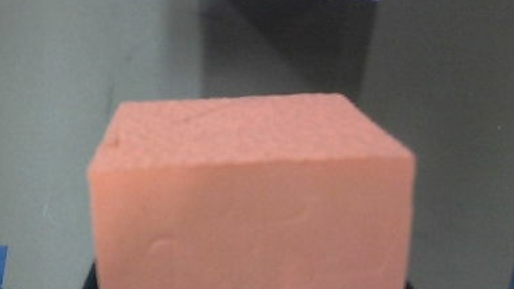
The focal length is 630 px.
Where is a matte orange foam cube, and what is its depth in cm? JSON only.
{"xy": [253, 215], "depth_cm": 11.3}
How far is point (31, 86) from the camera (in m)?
0.268
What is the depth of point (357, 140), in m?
0.123
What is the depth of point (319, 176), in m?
0.112
